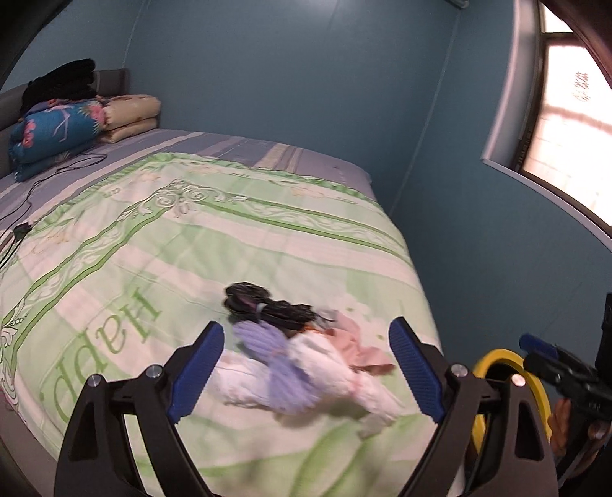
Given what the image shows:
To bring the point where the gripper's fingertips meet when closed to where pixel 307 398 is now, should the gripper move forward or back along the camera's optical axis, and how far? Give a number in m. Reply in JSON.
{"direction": "forward", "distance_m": 0.056}

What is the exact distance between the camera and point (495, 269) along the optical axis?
60.0 centimetres

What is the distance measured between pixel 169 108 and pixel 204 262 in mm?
1915

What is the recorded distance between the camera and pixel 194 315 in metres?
0.287

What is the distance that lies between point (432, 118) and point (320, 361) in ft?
5.763

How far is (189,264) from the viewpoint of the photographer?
366 millimetres

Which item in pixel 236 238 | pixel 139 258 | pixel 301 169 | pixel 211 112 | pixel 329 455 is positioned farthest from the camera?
pixel 211 112

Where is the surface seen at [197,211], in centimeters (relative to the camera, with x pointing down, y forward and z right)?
(-11.3, 49.5, -25.2)

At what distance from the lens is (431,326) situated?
375 mm

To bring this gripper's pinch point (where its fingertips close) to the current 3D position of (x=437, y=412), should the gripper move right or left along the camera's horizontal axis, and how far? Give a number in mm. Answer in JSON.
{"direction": "right", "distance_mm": 45}

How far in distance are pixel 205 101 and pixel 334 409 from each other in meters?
2.000

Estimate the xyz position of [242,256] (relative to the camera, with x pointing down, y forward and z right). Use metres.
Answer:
(-0.007, 0.414, -0.115)

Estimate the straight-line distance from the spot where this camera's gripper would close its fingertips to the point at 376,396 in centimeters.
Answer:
13.6

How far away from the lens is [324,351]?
20.2 cm

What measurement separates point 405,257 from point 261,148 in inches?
45.85

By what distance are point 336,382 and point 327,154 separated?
1.658 meters

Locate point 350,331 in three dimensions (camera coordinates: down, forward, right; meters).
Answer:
(0.093, 0.294, 0.057)

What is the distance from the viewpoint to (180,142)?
3.775 feet

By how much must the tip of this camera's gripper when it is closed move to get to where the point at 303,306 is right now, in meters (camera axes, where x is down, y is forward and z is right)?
(0.028, 0.182, -0.003)

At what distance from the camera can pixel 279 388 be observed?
18.6 centimetres

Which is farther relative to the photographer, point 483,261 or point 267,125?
point 267,125

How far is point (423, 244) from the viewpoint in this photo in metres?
1.165

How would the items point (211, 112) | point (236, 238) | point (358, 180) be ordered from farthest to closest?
point (211, 112) → point (358, 180) → point (236, 238)

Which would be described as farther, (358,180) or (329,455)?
(358,180)

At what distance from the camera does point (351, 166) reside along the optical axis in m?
1.439

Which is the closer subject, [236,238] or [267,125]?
[236,238]

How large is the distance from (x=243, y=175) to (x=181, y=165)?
9.59 inches
